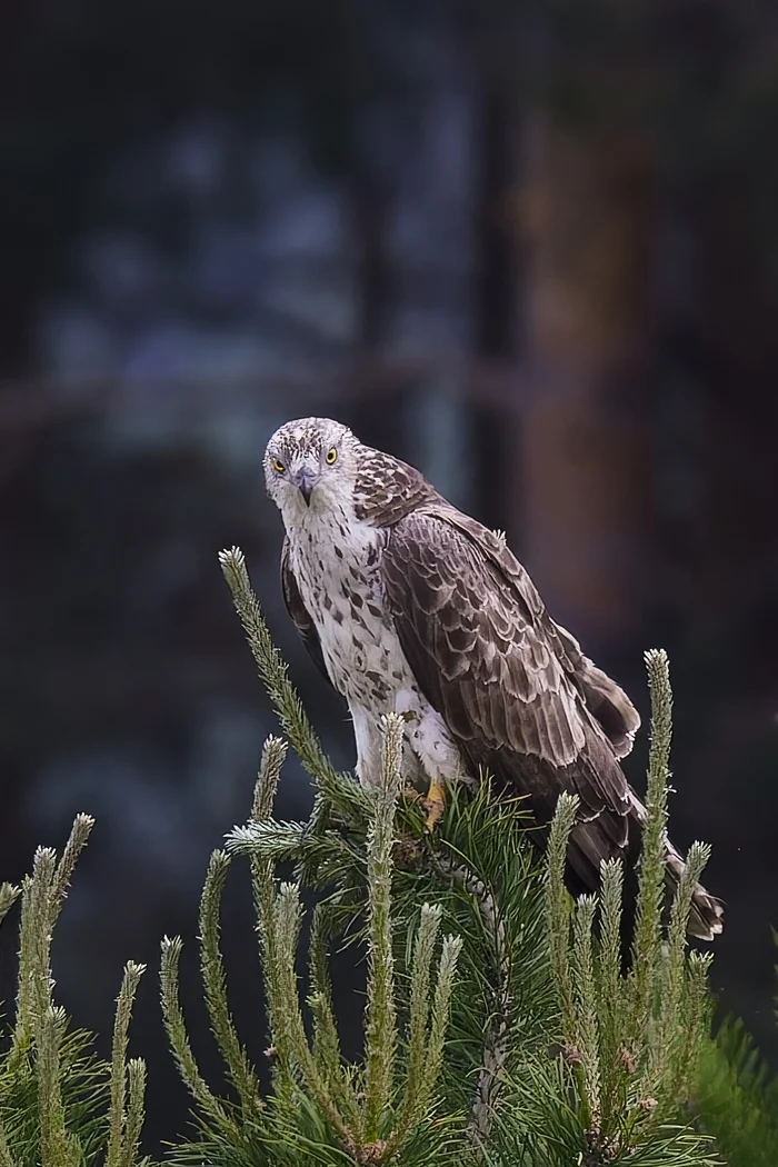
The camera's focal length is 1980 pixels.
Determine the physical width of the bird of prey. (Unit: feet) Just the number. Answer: 0.7
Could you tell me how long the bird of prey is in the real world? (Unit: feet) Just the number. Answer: 1.9
